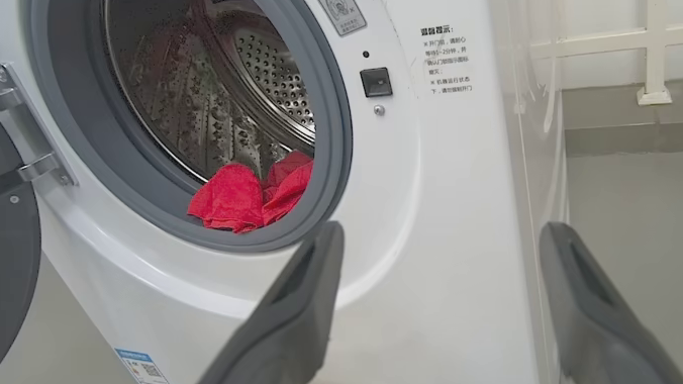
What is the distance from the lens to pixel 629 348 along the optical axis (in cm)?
6.4

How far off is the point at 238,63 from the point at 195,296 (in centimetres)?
37.2

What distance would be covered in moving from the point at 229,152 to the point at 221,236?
0.274 meters

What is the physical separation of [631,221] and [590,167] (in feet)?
0.644

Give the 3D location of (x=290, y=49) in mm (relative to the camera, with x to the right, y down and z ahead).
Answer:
(-38, -107, 373)

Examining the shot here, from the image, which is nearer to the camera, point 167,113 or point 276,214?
point 276,214

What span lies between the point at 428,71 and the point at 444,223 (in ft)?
0.411

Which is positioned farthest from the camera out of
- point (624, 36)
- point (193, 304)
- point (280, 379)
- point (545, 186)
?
point (624, 36)

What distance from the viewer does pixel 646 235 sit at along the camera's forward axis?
0.753m

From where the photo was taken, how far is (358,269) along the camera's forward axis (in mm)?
473

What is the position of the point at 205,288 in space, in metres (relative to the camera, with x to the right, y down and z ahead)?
(-0.149, 0.107, 0.590)

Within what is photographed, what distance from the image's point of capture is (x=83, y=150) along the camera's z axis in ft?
1.795

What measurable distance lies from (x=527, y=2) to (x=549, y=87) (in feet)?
0.541

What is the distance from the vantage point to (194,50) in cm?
77.1

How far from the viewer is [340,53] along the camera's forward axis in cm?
36.2

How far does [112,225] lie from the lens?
0.599m

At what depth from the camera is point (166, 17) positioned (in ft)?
2.370

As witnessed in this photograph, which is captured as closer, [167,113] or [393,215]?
[393,215]

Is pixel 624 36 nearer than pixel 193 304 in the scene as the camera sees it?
No

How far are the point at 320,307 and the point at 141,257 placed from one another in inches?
22.36

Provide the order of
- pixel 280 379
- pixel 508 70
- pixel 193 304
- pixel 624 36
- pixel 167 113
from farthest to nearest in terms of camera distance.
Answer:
pixel 624 36 > pixel 167 113 > pixel 193 304 > pixel 508 70 > pixel 280 379

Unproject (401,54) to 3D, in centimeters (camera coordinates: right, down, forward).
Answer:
(4.2, -9.7, 34.1)

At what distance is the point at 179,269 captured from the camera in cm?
59.4
